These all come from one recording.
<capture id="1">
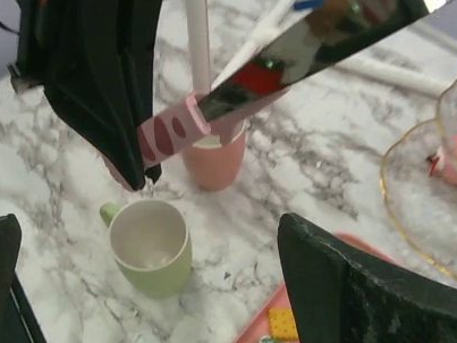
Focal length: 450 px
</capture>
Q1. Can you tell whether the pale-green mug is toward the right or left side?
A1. left

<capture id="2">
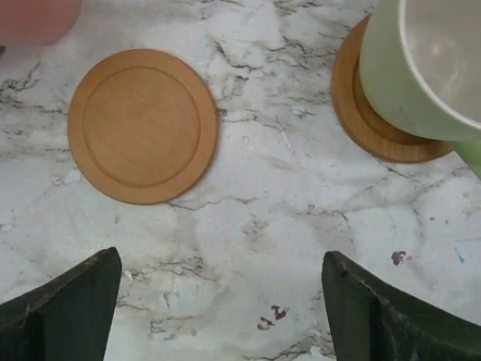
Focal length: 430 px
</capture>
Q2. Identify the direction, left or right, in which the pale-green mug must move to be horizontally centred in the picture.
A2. left

